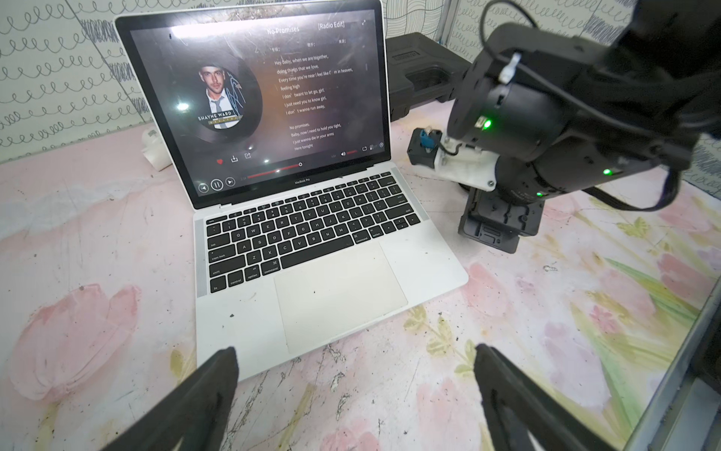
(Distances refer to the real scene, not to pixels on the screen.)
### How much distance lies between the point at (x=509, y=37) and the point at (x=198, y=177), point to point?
About 0.35 meters apart.

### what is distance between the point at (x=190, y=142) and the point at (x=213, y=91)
It comes to 0.06 meters.

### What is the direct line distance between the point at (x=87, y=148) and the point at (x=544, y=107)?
Around 0.61 meters, point to point.

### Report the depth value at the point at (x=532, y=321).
It's 0.29 meters away.

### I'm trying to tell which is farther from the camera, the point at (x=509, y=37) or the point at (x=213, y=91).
It would be the point at (x=213, y=91).

